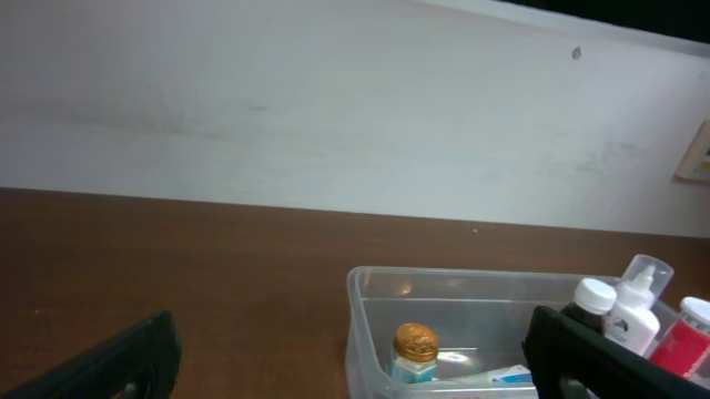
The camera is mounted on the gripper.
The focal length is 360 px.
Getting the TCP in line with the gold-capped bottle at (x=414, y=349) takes 5.1 cm to the right and 18.2 cm down.
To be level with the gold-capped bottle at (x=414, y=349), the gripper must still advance 15.2 cm.
